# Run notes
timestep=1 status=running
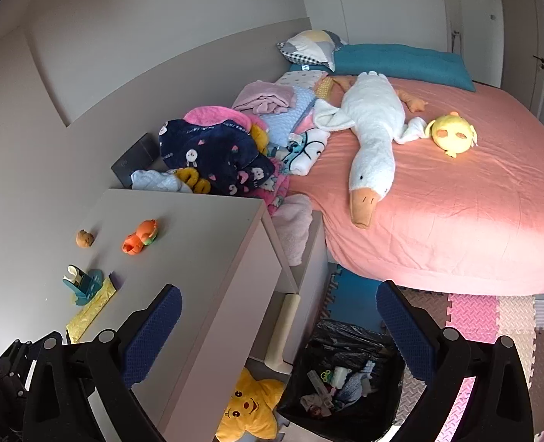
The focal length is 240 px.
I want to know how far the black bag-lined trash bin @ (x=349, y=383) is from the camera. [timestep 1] 0.660 meters
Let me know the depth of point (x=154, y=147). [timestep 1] 0.661 meters
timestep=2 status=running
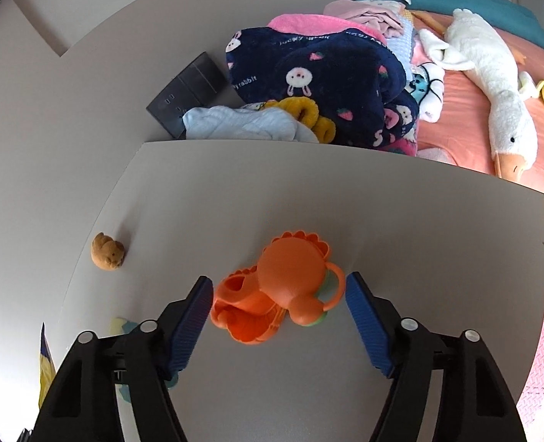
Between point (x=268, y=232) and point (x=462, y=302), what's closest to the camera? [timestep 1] point (x=268, y=232)
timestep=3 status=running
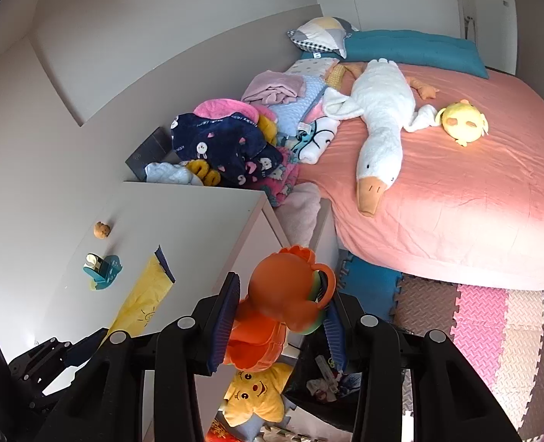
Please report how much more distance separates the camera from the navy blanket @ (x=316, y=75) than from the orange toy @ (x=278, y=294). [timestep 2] 0.170 meters
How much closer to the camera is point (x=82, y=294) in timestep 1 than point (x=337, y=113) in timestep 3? 0.521 meters
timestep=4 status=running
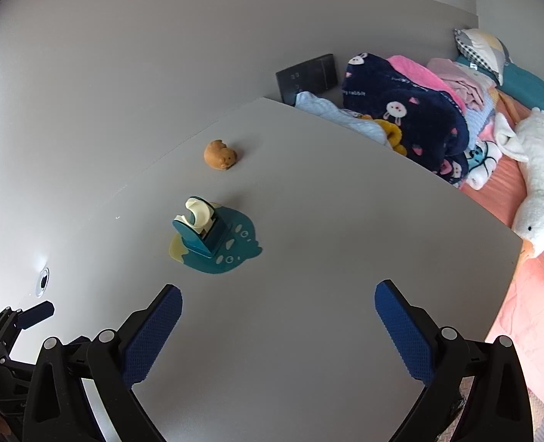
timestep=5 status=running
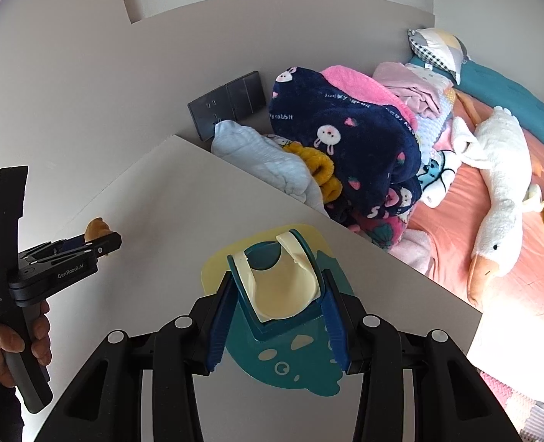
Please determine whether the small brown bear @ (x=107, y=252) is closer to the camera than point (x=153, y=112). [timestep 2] yes
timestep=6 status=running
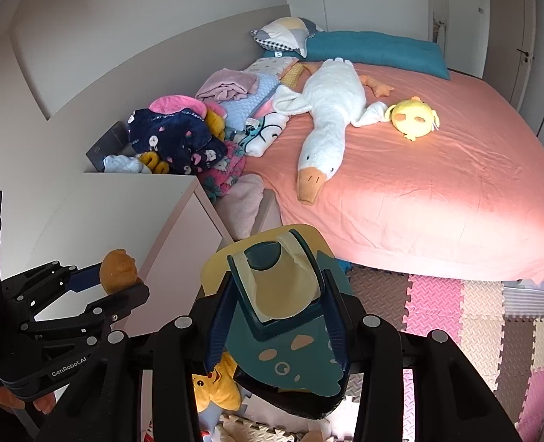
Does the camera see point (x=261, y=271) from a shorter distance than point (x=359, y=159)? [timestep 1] yes
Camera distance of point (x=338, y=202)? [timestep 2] 0.145 meters
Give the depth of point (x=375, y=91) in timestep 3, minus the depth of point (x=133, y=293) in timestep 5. 0.526 meters
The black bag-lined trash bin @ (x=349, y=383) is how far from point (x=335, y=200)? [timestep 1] 0.648 meters
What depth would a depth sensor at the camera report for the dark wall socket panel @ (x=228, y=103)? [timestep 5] 0.413 meters
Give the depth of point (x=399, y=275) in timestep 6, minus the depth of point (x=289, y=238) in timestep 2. 0.799 meters
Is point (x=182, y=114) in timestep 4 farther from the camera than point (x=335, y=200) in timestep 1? no
